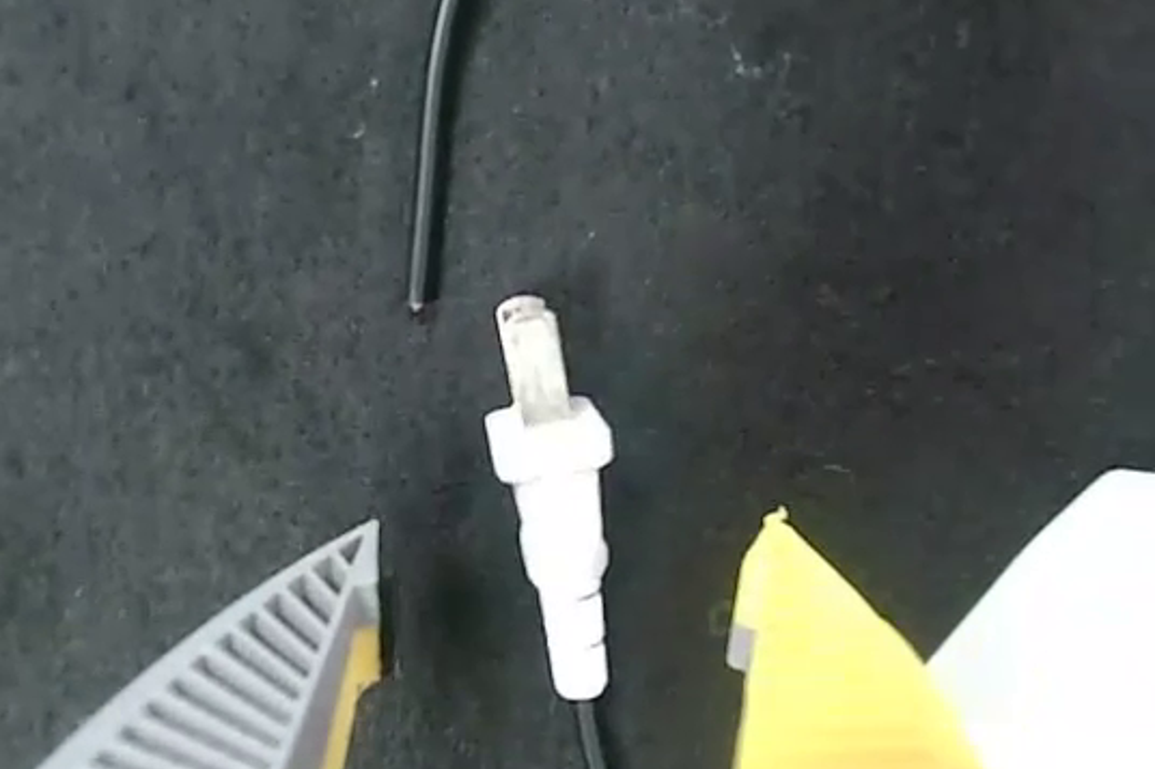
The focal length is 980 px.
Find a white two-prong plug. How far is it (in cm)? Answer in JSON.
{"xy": [550, 524], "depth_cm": 12.8}
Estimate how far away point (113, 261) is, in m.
0.14
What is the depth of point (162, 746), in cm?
8.8
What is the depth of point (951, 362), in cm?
14.2
